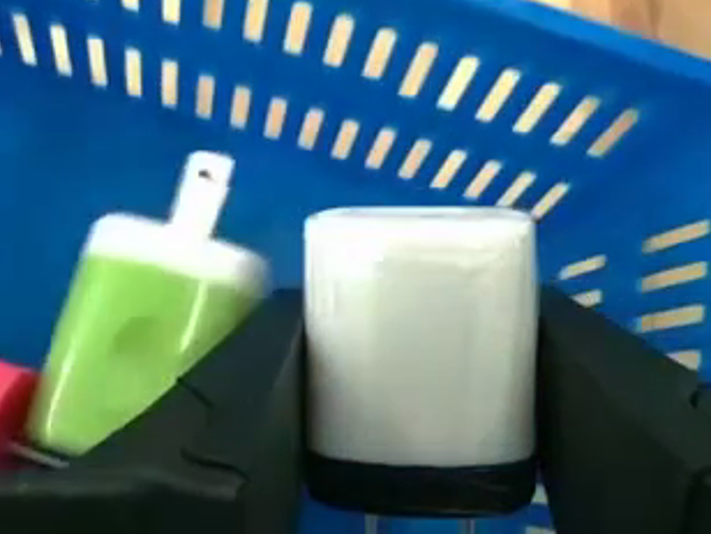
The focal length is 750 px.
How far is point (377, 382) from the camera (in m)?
0.08
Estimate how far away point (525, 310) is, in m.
0.09
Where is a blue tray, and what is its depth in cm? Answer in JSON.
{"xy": [693, 135], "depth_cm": 11.9}
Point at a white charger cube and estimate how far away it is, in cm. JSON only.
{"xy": [421, 329], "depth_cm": 8.4}
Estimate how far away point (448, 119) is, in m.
0.13
